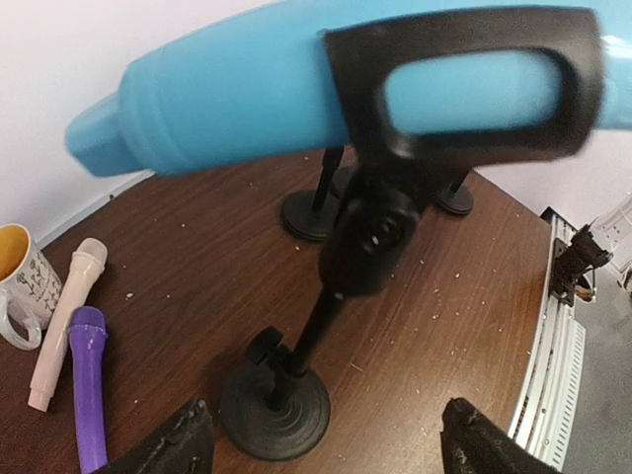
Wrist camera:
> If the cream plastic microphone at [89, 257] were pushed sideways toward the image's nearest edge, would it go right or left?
left
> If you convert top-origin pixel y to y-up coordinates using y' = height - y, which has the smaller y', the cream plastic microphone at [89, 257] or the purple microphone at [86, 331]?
the purple microphone
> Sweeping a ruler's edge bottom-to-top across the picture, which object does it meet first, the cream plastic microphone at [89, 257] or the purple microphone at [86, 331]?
the purple microphone
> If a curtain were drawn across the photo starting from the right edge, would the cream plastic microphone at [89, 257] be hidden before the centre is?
no
